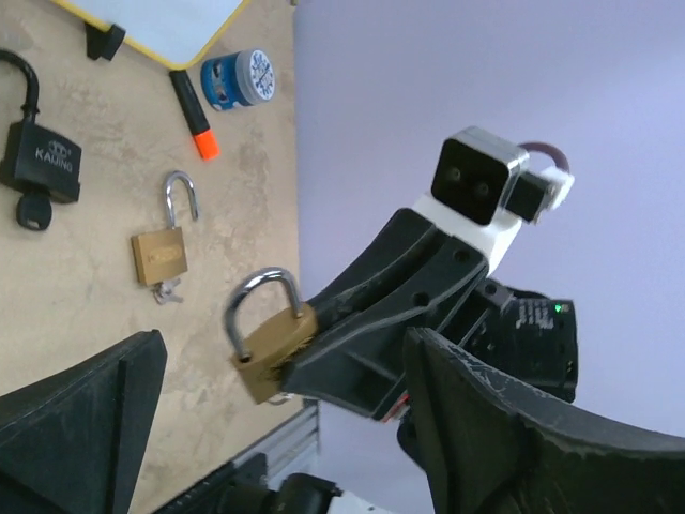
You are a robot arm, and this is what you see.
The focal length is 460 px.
depth at the spot at pixel (127, 200) ... 17.3 inches.
the spot at pixel (543, 199) distance to camera ... 9.7 inches.
the spot at pixel (571, 153) z-depth ... 27.1 inches.
distance between the spot at pixel (268, 366) and the spot at pixel (127, 200) ... 13.3 inches.
